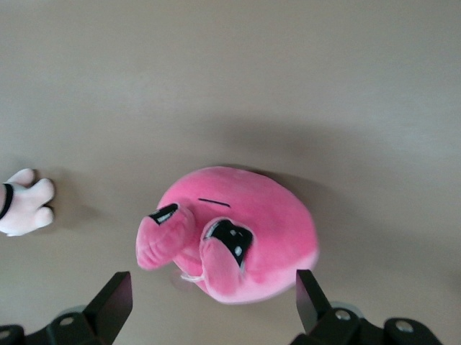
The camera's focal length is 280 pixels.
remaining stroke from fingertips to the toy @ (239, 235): 6 centimeters.
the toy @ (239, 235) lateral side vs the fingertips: Right.
